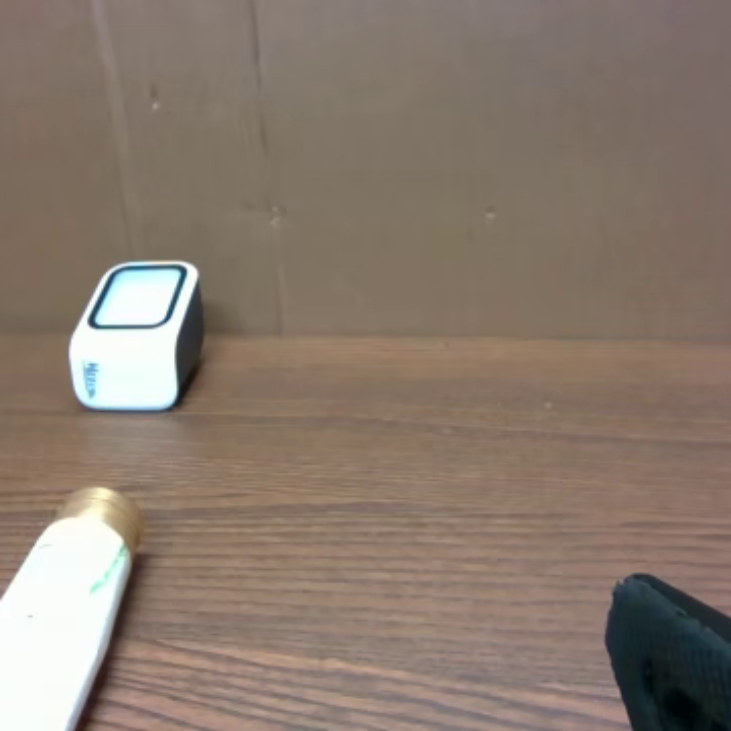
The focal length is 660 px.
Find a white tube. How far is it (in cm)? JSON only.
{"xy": [47, 632], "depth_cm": 29.0}
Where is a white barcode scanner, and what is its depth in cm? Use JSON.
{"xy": [137, 336], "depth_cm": 52.3}
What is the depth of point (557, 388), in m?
0.526
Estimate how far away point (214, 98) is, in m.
0.587
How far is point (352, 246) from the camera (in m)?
0.618
